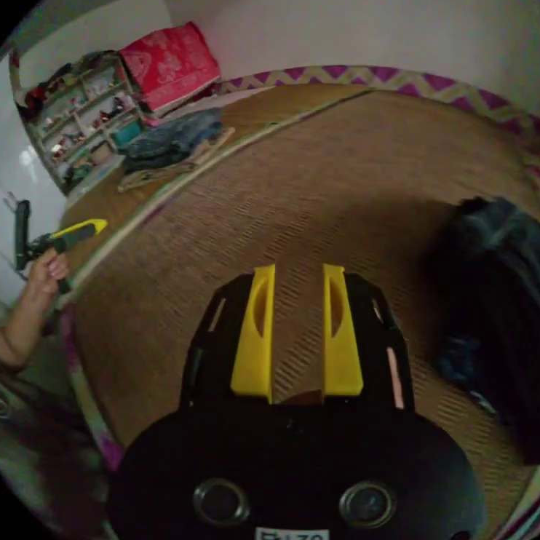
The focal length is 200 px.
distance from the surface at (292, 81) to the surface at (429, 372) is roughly 2.732 m
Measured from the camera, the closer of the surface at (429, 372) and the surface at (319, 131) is the surface at (429, 372).
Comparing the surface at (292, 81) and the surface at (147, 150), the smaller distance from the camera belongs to the surface at (147, 150).
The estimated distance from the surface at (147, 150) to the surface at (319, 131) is 0.744 m.
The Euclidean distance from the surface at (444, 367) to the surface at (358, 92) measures 1.831 m.
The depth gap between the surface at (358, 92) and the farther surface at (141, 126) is 1.187 m.
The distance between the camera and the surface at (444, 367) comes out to 0.180 m.
